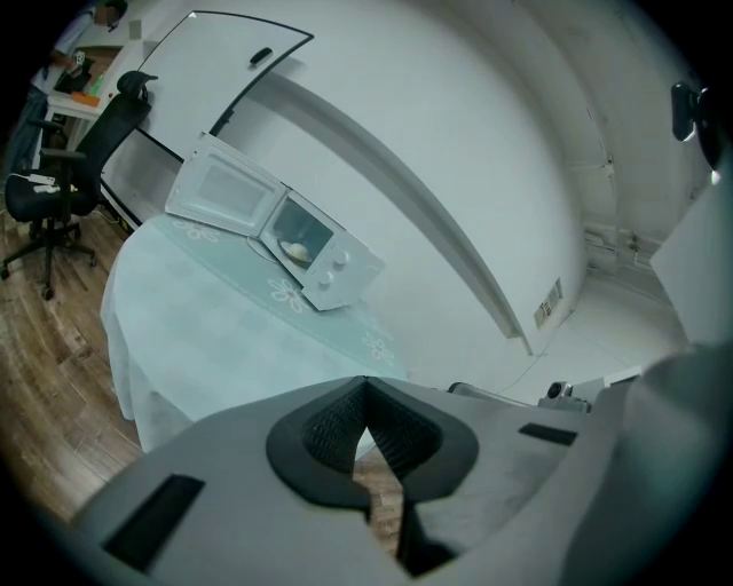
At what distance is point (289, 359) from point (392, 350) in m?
0.49

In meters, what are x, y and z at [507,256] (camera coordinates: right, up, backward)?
(1.089, 0.280, -1.103)

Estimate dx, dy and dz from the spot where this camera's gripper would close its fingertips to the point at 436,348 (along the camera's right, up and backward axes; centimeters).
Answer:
(64.3, -46.1, -138.8)

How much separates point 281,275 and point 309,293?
5.55 inches

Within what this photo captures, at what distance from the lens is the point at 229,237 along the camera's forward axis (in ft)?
1.64

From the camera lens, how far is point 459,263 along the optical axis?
121.4 cm

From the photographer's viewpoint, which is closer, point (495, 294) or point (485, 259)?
point (485, 259)

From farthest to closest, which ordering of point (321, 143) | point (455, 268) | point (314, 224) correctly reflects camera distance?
point (455, 268), point (321, 143), point (314, 224)

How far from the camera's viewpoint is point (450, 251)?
3.833 ft

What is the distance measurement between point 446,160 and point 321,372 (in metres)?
1.18

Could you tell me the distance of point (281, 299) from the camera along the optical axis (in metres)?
0.46

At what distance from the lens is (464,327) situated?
57.81 inches

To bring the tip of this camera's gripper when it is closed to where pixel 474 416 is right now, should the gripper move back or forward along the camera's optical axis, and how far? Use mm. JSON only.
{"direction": "back", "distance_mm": 58}

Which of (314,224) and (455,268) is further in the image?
(455,268)

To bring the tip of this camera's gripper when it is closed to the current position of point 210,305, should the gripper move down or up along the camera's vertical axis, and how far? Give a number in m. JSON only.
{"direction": "up", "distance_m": 0.030}

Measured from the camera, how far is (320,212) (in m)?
0.55

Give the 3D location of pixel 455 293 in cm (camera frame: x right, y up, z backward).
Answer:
(71.3, -0.4, -130.3)

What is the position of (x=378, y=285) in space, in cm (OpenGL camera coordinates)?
(8.1, 5.2, -117.3)

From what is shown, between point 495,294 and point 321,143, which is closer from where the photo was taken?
point 321,143

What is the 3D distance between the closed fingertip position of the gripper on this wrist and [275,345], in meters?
0.29

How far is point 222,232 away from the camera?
1.596ft

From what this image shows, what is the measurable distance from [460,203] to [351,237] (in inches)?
33.20

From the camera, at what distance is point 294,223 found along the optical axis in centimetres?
72.9

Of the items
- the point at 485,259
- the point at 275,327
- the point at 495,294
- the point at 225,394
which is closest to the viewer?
the point at 225,394

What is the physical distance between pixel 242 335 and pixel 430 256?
3.810 feet

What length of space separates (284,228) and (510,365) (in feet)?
9.95

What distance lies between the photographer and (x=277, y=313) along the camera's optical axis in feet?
1.33
